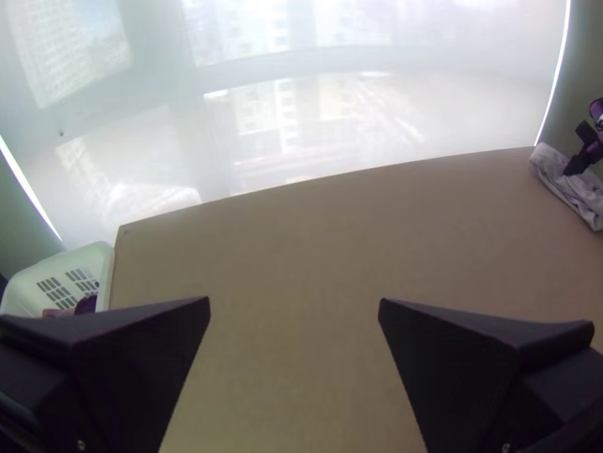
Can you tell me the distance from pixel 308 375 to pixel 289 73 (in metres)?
0.605

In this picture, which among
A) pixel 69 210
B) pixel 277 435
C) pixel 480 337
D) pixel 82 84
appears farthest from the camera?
pixel 69 210

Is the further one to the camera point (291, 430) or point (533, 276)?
point (533, 276)

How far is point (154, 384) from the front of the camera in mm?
63

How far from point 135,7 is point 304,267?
620 mm

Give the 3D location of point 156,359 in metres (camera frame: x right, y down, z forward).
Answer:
(-0.039, 0.036, 0.065)

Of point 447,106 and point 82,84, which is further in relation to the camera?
point 447,106

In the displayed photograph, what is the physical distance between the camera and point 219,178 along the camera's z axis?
75.4 cm

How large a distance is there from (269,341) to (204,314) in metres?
0.285

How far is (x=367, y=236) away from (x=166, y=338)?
42.1 cm

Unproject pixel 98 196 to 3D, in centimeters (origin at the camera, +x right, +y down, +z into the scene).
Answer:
(-58.2, -8.9, 67.9)

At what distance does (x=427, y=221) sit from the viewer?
0.481 m

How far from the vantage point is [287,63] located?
58.2 centimetres

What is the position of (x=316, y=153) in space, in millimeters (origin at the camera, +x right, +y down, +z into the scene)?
(43, -201, 775)

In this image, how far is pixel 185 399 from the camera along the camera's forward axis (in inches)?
11.83

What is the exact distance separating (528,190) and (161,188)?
94.3 cm

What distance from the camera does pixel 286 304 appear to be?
0.395 m

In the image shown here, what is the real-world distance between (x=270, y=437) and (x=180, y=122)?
654 mm

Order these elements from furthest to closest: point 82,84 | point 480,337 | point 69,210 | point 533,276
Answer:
point 69,210 → point 82,84 → point 533,276 → point 480,337

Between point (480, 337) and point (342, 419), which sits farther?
point (342, 419)

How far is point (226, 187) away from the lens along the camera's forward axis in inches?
30.72

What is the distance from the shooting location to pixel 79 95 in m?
0.476

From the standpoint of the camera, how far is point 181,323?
8.0 centimetres
